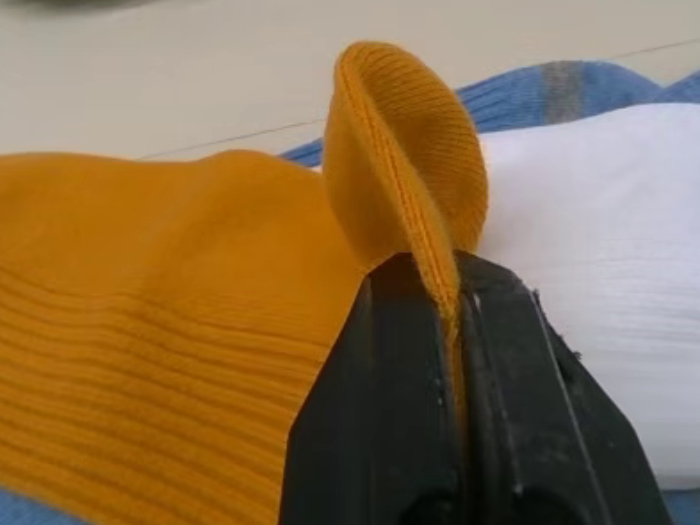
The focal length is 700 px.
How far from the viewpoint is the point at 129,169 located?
167mm

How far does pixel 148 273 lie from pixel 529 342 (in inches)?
3.29

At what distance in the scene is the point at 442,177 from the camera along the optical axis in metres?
0.111

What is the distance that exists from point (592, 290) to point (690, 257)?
0.060 feet

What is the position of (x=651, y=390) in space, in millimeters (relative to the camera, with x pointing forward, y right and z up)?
(107, 46, -19)

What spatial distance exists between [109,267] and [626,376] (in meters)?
0.098

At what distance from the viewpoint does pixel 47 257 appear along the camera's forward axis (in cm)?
15.0

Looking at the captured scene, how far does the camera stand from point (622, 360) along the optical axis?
10.9 cm

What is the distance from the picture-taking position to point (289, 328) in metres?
0.116

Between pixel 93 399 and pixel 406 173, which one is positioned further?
pixel 93 399

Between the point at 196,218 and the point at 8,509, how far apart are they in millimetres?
59

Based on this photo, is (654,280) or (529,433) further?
(654,280)

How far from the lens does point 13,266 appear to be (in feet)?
0.489

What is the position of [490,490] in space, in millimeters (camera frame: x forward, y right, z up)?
(62, 12, -20)

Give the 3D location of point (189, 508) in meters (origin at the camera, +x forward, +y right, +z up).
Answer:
(0.109, -0.024, -0.037)

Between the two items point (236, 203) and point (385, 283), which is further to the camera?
point (236, 203)

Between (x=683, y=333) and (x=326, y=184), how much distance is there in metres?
0.061

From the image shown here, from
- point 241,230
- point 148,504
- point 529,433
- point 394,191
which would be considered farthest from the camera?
point 241,230

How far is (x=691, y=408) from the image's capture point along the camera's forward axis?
0.106m

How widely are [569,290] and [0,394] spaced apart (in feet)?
0.328

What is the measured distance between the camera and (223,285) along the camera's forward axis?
0.127 m

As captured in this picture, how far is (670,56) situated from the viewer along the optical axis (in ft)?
0.634

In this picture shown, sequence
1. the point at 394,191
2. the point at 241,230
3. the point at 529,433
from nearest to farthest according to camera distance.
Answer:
the point at 529,433
the point at 394,191
the point at 241,230
